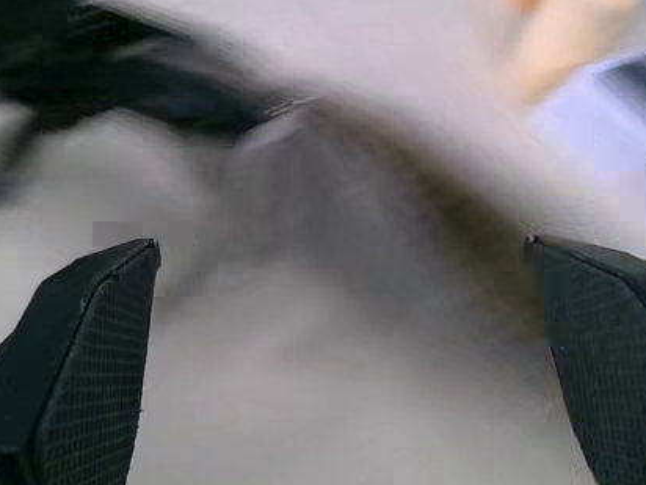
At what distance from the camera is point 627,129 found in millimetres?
385

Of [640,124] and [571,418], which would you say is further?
[640,124]

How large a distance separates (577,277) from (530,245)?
17 mm

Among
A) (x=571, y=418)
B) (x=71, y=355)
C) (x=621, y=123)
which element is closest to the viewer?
(x=71, y=355)

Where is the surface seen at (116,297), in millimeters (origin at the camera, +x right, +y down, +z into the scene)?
(-26, 7, 78)

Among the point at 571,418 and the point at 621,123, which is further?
the point at 621,123

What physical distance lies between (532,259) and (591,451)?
0.103 ft

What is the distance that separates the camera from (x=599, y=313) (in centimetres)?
8.2

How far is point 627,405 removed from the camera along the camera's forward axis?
0.075 metres

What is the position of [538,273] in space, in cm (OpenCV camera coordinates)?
(3.4, 0.5, 10.0)

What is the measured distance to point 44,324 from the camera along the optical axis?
6.8cm

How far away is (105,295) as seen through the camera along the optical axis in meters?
0.074

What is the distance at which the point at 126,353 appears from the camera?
0.267ft

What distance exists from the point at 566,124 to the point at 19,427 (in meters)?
0.402

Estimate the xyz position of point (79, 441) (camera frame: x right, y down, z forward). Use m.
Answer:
(-0.026, 0.021, 0.065)

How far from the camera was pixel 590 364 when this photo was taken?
0.084 metres

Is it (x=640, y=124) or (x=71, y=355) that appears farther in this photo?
(x=640, y=124)

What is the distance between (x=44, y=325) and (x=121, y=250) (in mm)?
25

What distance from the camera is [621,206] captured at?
0.375m

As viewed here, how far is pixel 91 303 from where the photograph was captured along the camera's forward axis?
71mm

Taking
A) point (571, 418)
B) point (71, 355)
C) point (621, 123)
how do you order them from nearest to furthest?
point (71, 355) → point (571, 418) → point (621, 123)

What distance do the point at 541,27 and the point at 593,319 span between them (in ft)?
1.281

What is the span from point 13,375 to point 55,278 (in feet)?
0.064
